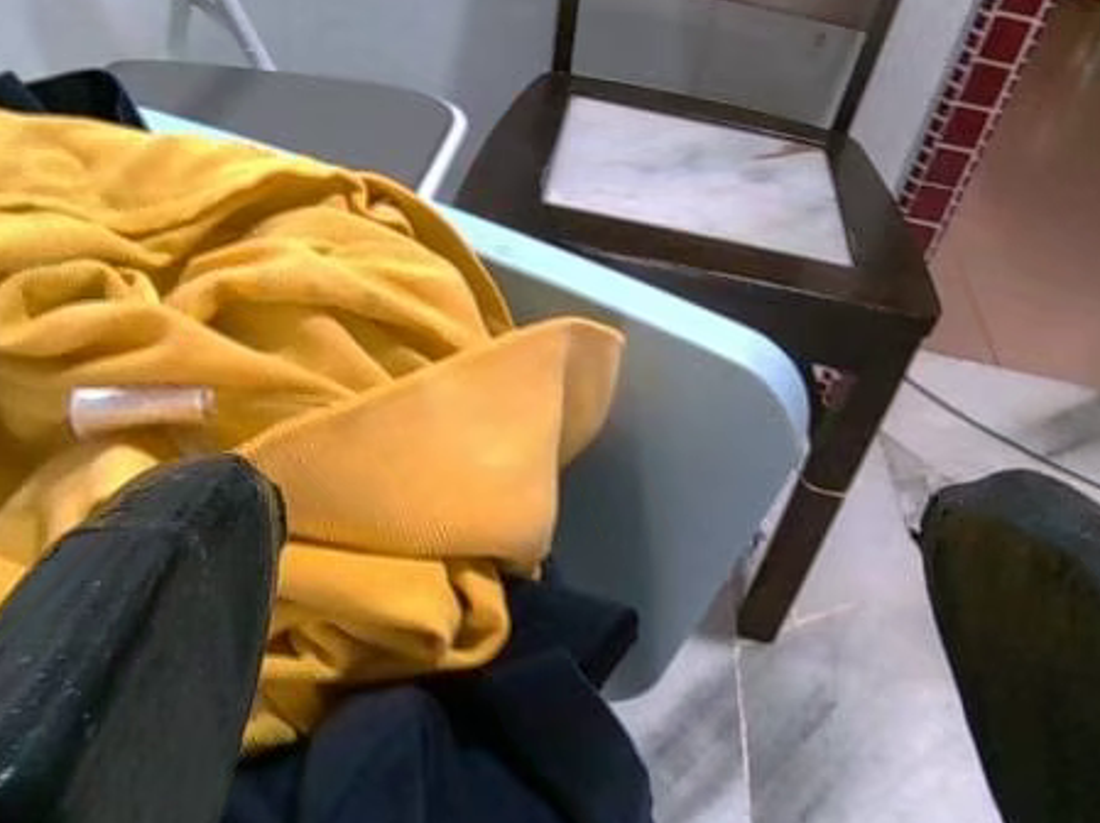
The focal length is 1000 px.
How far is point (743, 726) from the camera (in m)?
1.02
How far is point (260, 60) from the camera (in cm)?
102.2
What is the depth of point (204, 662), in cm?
8.1
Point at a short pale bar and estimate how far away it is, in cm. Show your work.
Pixel: (140, 410)
Edge pixels: (66, 413), (213, 406)
Span in pixels = √((213 − 66)² + (413 − 406)²) = 147 px
True span ≈ 3.2 cm
Distance from the camera = focal length × true span / span in pixels = 1000 × 3.2 / 147 = 21.8 cm
